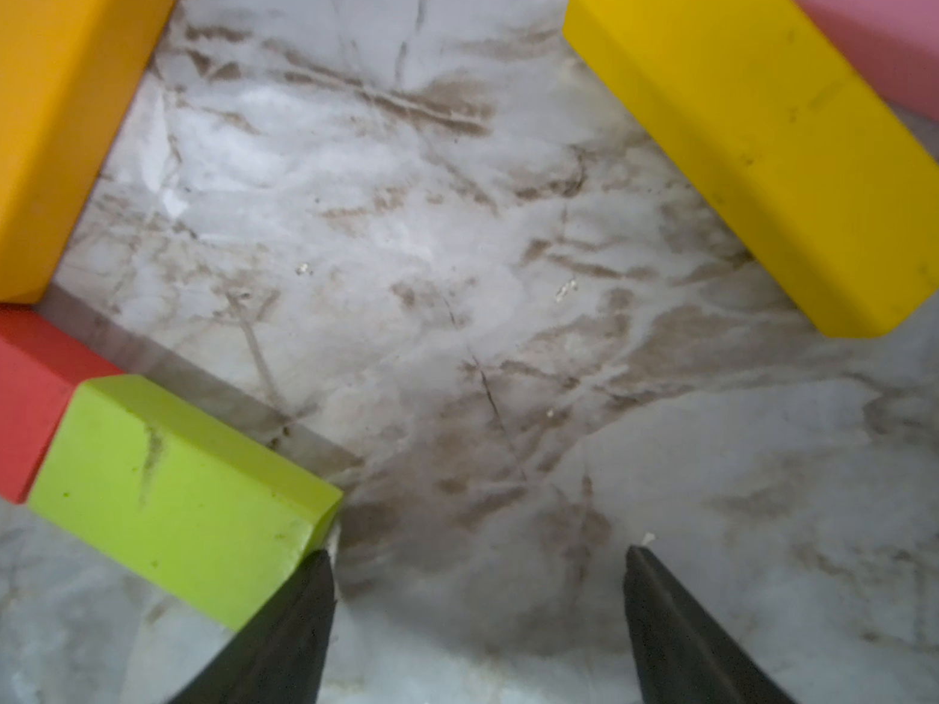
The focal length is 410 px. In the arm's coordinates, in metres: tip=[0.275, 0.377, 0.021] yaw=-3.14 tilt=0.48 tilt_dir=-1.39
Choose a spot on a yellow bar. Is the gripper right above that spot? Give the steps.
Yellow bar: pixel (832, 194)
Going straight down, the gripper lands at: (484, 563)
Gap right in the picture: about 0.068 m
Gap up in the picture: about 0.078 m
Picture right, in the arm's axes = (cos(yaw), sin(yaw)) = (cos(-3.14), sin(-3.14)) = (-1.000, -0.002)
Picture up, in the arm's axes = (-sin(yaw), cos(yaw)) = (0.002, -1.000)
Move = gap right * picture right + gap up * picture up = 0.068 * (-1.000, -0.002) + 0.078 * (0.002, -1.000) = (-0.068, -0.078) m
Target = tip + move = (0.275, 0.377) + (-0.068, -0.078) = (0.207, 0.299) m
Distance to move = sqrt((-0.068)^2 + (-0.078)^2) = 0.103 m
Lined up (within 0.02 m)? 0.103 >= 0.02, so no
